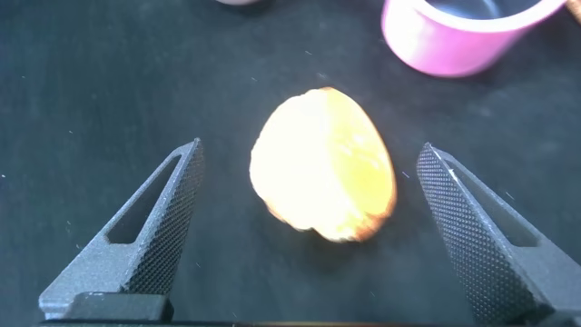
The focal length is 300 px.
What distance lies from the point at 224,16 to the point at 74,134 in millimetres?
140

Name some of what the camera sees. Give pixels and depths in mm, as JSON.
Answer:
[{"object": "burger bun", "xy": [322, 177], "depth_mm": 130}]

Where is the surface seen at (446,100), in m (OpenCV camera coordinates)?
(0.102, -0.043, 0.190)

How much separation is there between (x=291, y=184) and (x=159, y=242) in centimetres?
6.5

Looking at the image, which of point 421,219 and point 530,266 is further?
point 421,219

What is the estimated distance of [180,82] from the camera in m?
0.212

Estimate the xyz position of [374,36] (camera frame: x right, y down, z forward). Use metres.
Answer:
(0.060, -0.090, 0.204)

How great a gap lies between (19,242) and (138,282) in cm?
19.3

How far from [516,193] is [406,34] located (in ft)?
0.379

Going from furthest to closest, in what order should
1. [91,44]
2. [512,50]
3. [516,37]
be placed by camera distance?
[91,44] → [512,50] → [516,37]

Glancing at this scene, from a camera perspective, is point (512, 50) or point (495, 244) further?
point (512, 50)

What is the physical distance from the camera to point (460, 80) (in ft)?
0.628

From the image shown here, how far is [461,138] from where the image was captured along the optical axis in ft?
0.603

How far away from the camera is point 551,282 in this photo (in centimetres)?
6.3

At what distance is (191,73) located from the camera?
213 mm

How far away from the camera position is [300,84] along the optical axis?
20.2cm

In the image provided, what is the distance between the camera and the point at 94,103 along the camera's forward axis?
0.707 feet

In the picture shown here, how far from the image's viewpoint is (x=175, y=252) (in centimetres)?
9.7
